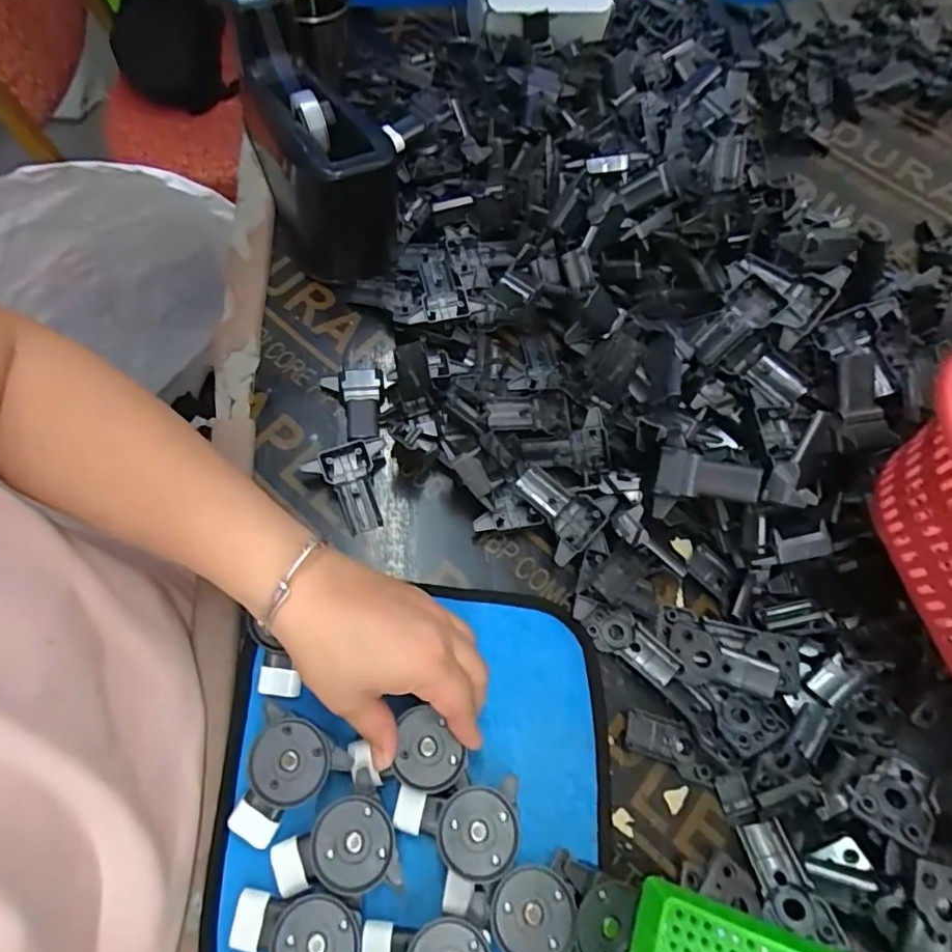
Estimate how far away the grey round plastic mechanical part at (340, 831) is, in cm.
30.9
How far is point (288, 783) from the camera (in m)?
0.31
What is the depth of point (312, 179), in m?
0.42
